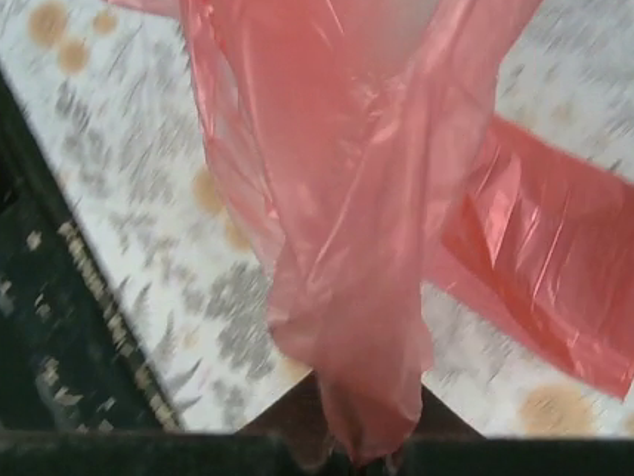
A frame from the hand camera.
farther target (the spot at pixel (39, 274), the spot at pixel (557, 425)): spot at pixel (39, 274)
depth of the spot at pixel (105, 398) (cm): 46
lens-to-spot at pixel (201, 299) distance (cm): 44
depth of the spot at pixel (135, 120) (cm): 48
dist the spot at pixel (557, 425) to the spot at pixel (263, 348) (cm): 21
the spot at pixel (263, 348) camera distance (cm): 43
